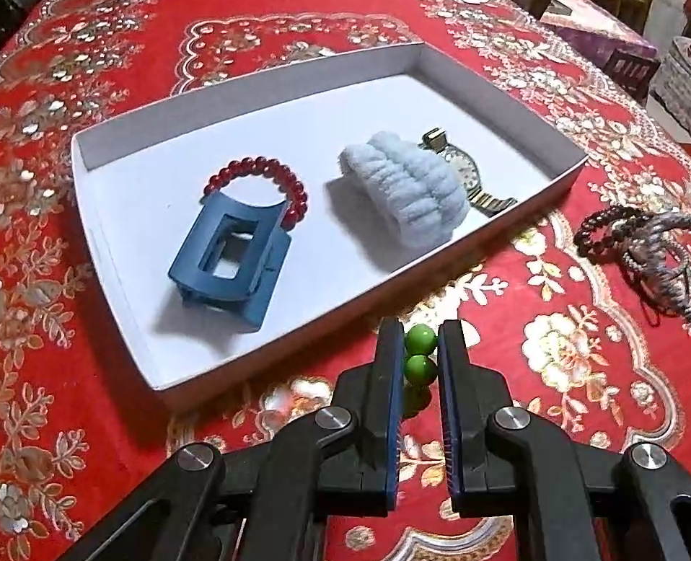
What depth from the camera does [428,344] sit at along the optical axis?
123 millimetres

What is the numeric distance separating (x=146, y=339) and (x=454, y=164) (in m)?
0.230

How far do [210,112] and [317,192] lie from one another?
0.390 ft

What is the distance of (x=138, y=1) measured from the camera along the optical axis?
0.508 meters

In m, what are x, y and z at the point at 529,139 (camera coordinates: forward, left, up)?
(0.348, -0.159, 0.122)

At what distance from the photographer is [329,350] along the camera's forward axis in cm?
23.1

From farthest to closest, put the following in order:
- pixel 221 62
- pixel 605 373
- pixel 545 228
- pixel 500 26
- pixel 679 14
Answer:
pixel 679 14 → pixel 500 26 → pixel 221 62 → pixel 545 228 → pixel 605 373

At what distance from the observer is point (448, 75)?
393 millimetres

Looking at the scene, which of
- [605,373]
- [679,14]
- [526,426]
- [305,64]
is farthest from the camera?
[679,14]

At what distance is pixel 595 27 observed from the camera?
1.649 meters

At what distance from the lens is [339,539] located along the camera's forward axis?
17.4 centimetres

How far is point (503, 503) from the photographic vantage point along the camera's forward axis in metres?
0.066

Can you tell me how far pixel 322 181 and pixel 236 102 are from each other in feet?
0.359

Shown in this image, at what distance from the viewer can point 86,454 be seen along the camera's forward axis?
0.596 feet

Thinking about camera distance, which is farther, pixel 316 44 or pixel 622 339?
pixel 316 44

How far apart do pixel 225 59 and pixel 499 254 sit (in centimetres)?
33.5

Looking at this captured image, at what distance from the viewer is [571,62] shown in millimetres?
512

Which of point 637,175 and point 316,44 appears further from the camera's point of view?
point 316,44

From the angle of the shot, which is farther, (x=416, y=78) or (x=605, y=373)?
(x=416, y=78)

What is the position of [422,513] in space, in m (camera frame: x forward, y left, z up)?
(0.183, -0.031, -0.109)

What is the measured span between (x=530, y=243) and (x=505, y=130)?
0.135 m

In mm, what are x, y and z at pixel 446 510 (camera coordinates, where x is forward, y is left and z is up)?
(184, -43, -109)

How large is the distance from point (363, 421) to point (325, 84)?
0.354 meters
